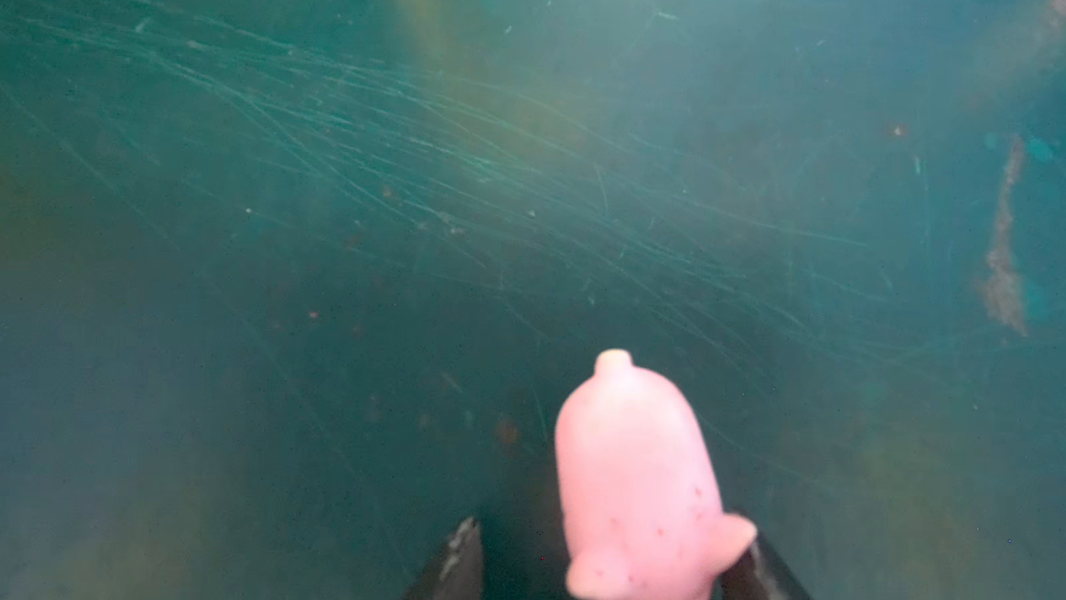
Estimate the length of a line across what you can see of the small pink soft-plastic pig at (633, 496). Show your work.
Physical size: about 2.8 cm
Opposite edges: (565, 533), (707, 456)
Size in pixels = sqrt((707 - 565)^2 + (533 - 456)^2) = 162 px
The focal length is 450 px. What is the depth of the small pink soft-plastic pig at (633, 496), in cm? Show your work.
Distance = focal length * physical size / size in pixels = 450 * 2.8 / 162 = 7.8 cm
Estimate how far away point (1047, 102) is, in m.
0.137
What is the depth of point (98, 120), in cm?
11.3
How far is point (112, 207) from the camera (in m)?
0.108
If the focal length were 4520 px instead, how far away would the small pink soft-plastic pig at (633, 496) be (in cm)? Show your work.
Distance = focal length * physical size / size in pixels = 4520 * 2.8 / 162 = 78.1 cm
